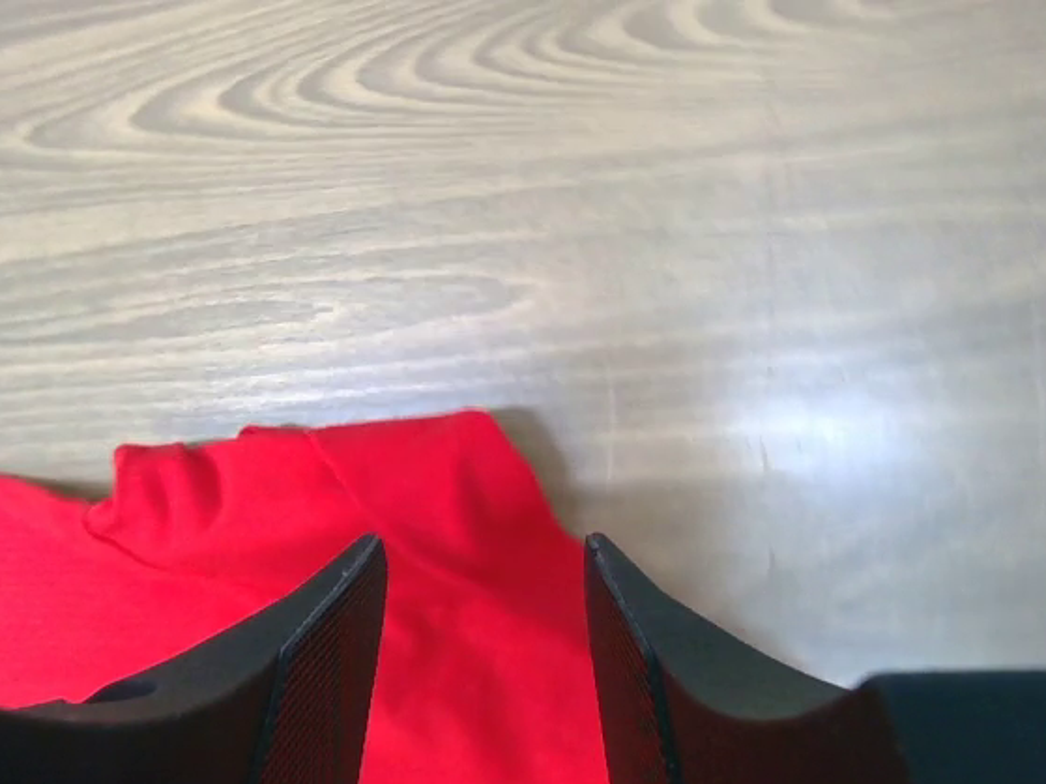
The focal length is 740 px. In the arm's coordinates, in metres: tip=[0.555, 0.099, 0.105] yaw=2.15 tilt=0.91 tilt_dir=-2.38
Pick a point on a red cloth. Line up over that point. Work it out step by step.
Red cloth: at (45, 597)
Where the gripper would land: (539, 525)
Error right in the image ≈ -0.191 m
Error up in the image ≈ -0.029 m
Image right, in the arm's axes = (cos(yaw), sin(yaw)) = (cos(2.15), sin(2.15)) = (-0.547, 0.837)
Image up, in the arm's axes = (-sin(yaw), cos(yaw)) = (-0.837, -0.547)
Move = error right * image right + error up * image up = -0.191 * (-0.547, 0.837) + (-0.029) * (-0.837, -0.547) = (0.129, -0.144) m
Target = tip + move = (0.555, 0.099) + (0.129, -0.144) = (0.684, -0.045) m
Length of the move = sqrt(0.129^2 + (-0.144)^2) = 0.193 m
Lined up before moving (within 0.02 m)? 0.193 >= 0.02, so no
